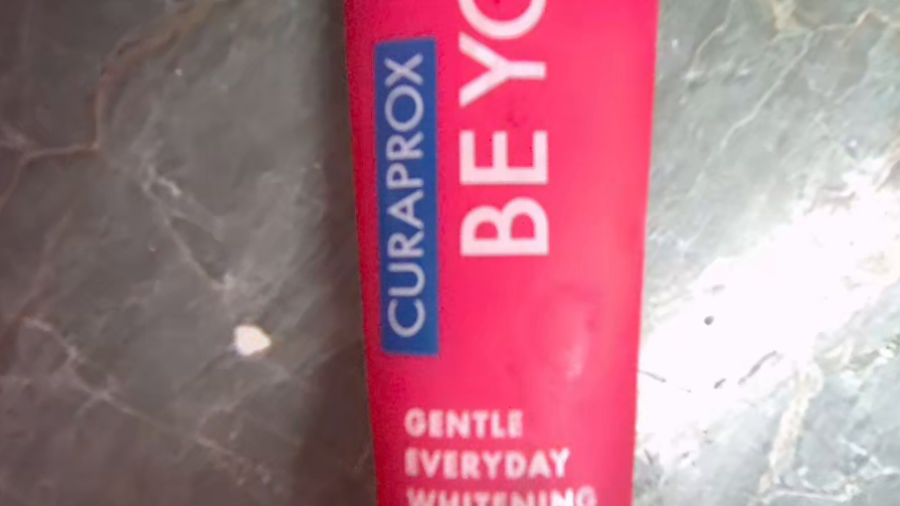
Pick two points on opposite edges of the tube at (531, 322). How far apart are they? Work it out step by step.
Physical size ~ 3.1 cm
Opposite edges: (364, 316), (638, 327)
Apparent size = sqrt((638 - 364)**2 + (327 - 316)**2) = 274 px
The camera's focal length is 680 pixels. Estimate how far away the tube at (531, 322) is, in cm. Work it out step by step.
Depth = focal length * physical size / apparent size = 680 * 3.1 / 274 = 7.7 cm
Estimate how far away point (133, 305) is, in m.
0.091
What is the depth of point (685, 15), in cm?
9.3
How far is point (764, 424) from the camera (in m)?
0.100
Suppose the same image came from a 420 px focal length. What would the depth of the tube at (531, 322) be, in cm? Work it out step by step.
Depth = focal length * physical size / apparent size = 420 * 3.1 / 274 = 4.8 cm
